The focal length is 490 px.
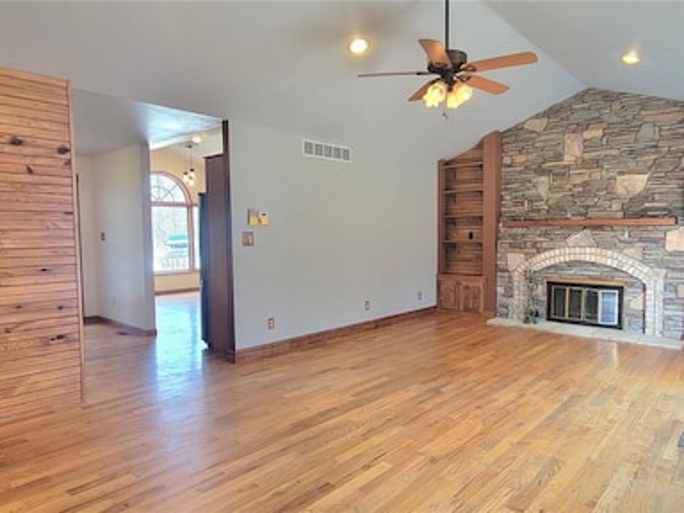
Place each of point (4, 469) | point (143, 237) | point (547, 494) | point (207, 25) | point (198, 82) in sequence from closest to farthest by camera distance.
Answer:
point (547, 494) → point (4, 469) → point (207, 25) → point (198, 82) → point (143, 237)

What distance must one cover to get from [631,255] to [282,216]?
4.45 metres

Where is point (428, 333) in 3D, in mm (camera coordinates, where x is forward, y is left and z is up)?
(6343, -1141, -1007)

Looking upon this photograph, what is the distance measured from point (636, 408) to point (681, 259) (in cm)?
306

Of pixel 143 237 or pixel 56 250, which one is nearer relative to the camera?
pixel 56 250

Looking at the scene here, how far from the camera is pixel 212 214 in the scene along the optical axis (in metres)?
5.54

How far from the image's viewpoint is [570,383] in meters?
4.19

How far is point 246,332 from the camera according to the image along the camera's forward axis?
5.34 meters

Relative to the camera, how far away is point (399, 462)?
2.92 meters

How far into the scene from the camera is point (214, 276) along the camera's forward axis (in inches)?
221

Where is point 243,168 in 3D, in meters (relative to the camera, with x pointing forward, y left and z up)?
(5.26, 1.01, 0.92)

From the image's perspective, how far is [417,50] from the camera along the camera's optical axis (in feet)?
14.8

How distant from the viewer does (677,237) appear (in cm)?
571

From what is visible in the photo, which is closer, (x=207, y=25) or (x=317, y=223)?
(x=207, y=25)

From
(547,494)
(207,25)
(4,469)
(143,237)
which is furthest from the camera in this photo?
(143,237)

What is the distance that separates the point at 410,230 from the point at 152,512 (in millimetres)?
5513

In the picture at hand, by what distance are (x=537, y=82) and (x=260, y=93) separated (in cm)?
334

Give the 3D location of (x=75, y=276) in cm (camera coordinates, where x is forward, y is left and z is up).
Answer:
(408, 206, -16)

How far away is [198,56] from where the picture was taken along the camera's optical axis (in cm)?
398

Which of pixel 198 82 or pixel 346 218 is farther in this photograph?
pixel 346 218

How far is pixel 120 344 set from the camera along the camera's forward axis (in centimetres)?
625

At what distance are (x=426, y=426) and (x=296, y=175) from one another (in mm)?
3346

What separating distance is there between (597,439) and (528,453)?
0.55 metres
